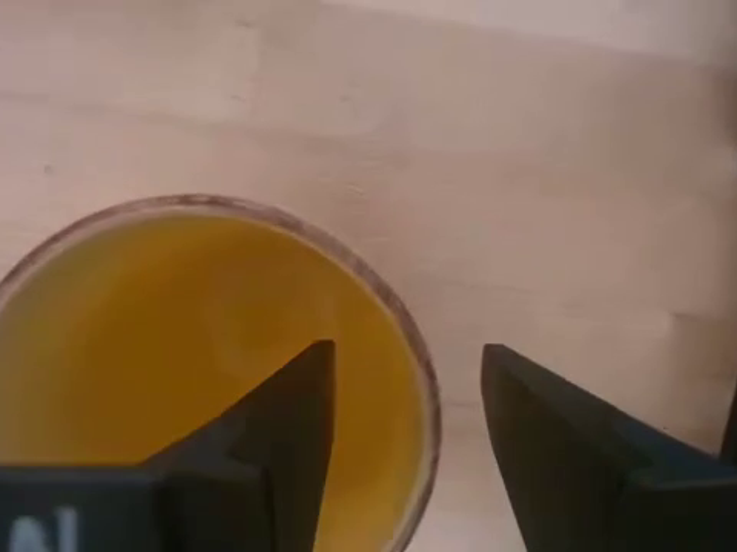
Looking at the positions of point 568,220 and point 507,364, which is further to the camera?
point 568,220

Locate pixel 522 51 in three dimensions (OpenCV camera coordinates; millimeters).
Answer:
(56, -81, 182)

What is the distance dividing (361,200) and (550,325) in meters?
0.087

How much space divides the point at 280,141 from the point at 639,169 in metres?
0.134

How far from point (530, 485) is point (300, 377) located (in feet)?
0.135

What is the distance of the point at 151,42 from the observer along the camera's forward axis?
0.568 feet

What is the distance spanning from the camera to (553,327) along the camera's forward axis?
0.194 m

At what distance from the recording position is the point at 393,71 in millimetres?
180

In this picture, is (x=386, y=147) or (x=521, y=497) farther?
(x=386, y=147)

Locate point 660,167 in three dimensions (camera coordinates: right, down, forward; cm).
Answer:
(11.1, -4.1, 19.0)

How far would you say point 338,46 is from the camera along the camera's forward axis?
0.582 ft

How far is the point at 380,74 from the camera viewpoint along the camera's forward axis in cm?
17.9

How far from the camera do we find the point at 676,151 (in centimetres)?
18.9

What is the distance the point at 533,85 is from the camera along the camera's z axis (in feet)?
0.601

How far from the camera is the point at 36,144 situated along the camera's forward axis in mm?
174

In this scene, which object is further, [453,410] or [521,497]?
[453,410]

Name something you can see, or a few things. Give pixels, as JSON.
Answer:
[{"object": "yellow mug", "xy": [169, 368]}]

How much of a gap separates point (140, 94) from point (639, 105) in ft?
0.594
